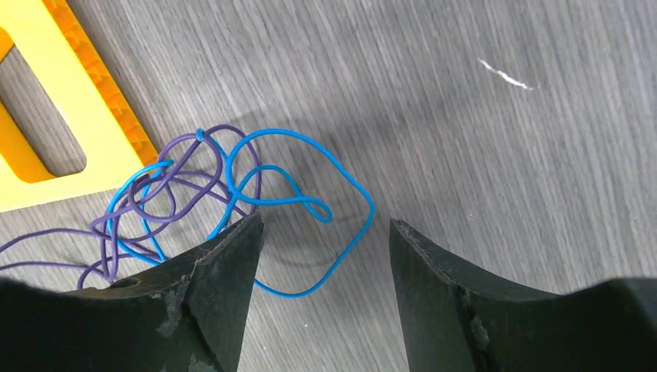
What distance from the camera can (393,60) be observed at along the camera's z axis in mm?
140

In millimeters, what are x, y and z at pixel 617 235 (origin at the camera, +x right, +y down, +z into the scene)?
(129, 22, 149)

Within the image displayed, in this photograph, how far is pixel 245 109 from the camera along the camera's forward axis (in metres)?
0.148

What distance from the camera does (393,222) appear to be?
0.139 meters

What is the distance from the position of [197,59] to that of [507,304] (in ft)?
0.481

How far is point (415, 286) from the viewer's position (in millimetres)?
102

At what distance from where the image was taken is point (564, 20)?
5.21 inches

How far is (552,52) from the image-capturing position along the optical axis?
135 millimetres

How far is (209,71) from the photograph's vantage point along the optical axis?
0.145 metres

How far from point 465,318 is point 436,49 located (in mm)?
111

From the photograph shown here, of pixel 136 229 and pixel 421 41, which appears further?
pixel 136 229

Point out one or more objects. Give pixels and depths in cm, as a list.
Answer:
- yellow triangle (96, 96): 13.5 cm

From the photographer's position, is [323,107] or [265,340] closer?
[323,107]

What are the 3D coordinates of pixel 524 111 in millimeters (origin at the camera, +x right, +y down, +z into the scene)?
(82, -32, 141)

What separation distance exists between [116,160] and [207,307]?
0.091 metres

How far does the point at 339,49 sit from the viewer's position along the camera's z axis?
0.460 ft

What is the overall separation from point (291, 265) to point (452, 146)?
0.303 feet
